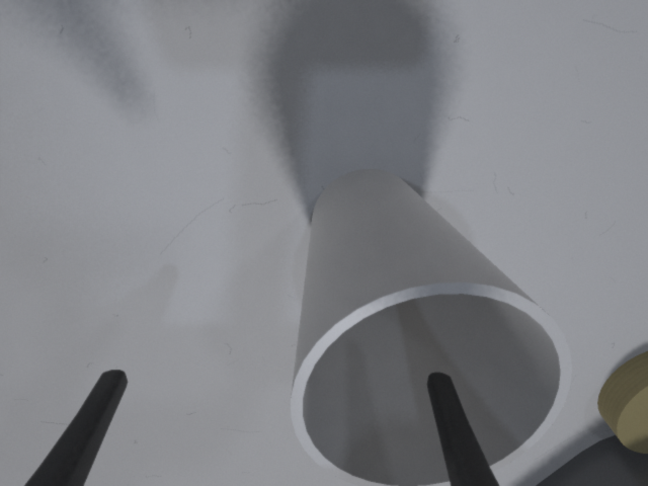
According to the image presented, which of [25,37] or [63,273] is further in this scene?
[63,273]

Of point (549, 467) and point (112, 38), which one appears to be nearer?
point (112, 38)

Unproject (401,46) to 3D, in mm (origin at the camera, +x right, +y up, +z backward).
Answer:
(31, 78, -184)

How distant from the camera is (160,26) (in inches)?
6.89

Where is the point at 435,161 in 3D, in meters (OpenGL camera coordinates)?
(0.050, 0.036, -0.208)

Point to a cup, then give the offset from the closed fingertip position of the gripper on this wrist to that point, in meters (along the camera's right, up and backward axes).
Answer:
(407, 341), offset (0.045, -0.001, -0.054)

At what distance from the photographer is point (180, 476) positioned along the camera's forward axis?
29.1 cm

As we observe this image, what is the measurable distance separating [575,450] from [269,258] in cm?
24.7

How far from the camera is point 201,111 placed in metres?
0.190

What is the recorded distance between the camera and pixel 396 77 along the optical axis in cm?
19.0

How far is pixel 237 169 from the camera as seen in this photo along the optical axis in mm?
203

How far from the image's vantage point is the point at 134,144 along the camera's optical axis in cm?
19.4

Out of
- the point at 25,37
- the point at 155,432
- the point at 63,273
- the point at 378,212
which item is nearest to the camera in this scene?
the point at 378,212

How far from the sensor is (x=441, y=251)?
0.392 feet

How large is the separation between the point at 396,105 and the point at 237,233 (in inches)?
3.59

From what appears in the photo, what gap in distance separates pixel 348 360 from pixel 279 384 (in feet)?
0.347

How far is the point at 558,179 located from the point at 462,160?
0.048 m

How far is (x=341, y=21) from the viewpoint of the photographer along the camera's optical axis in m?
0.179
